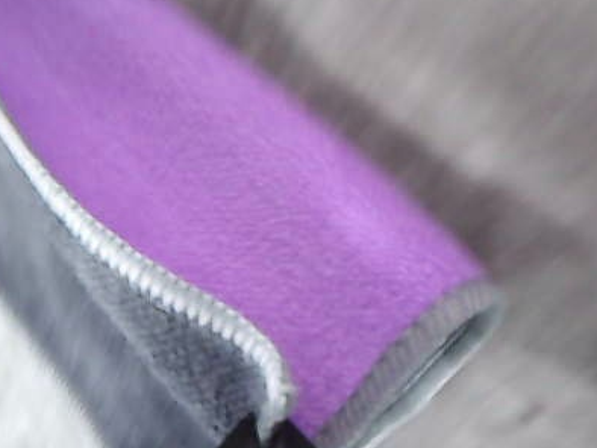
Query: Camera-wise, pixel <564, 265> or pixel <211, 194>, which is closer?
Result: pixel <564, 265>
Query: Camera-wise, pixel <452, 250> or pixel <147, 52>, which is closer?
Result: pixel <452, 250>
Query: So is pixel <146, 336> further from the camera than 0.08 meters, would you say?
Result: yes
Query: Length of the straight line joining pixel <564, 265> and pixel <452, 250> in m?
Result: 0.022 meters
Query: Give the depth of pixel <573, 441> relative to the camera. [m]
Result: 0.139 meters
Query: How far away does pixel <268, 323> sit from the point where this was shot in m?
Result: 0.155 meters
